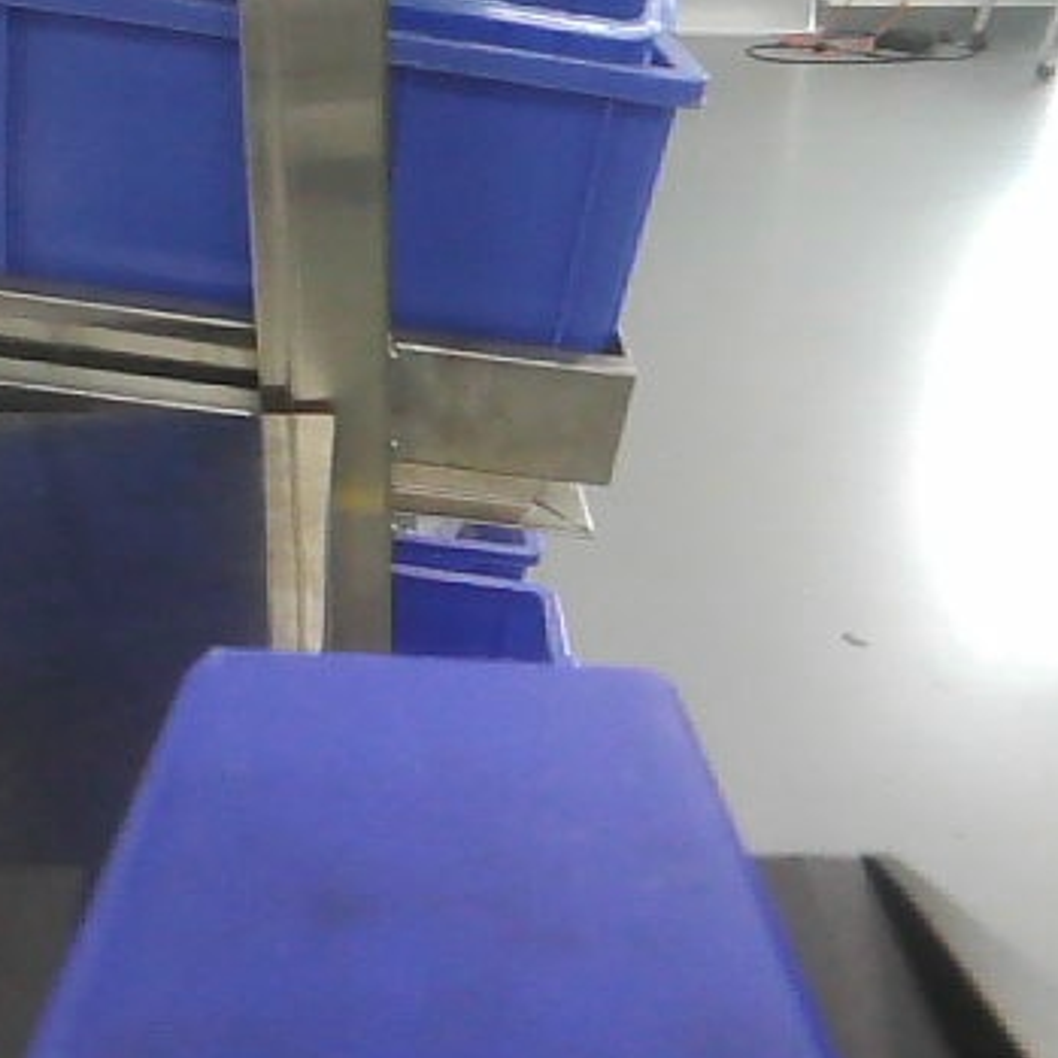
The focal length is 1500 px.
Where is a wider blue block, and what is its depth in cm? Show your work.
Position in the image: (431, 1035)
Edge pixels: (59, 992), (804, 992)
Size in pixels = 804 - 59 = 745 px
Physical size ~ 4.0 cm
Depth = focal length * physical size / size in pixels = 1500 * 4.0 / 745 = 8.1 cm
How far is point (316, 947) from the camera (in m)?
0.083
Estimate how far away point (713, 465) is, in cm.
226.0
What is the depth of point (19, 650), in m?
0.534
